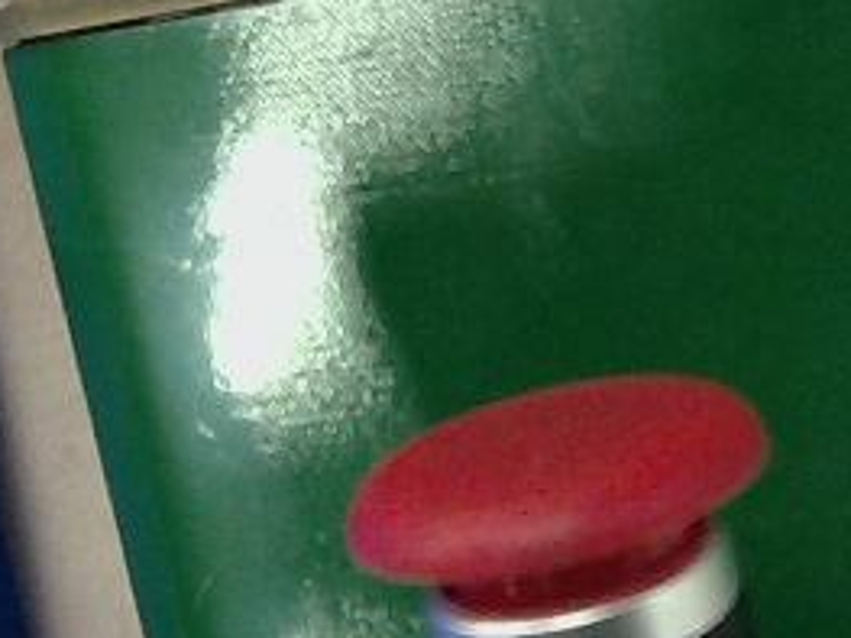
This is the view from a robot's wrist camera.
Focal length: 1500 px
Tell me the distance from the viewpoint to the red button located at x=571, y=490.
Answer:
The depth is 14.6 cm.
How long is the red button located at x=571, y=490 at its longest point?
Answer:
Probably 4.4 cm.
